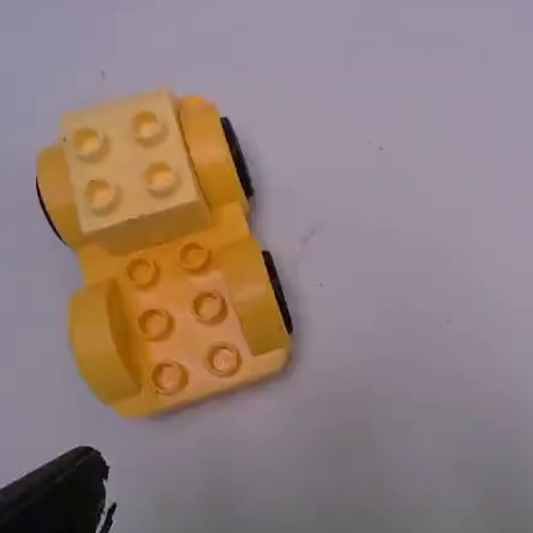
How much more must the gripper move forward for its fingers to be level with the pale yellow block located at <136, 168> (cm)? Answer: ~6.2cm
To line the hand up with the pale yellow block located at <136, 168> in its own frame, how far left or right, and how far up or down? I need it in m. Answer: 0.055m to the left; 0.046m up
